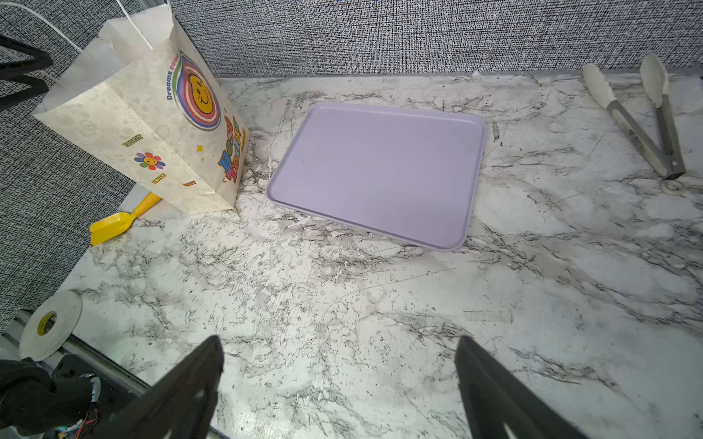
[request] Straight-line distance, the paper bag near column 152, row 124 to the tape roll near column 49, row 323?
[reply] 18.2 inches or so.
[request] Work out how long the flat lilac tray near column 380, row 171 is.
[reply] It measures roughly 15.2 inches.
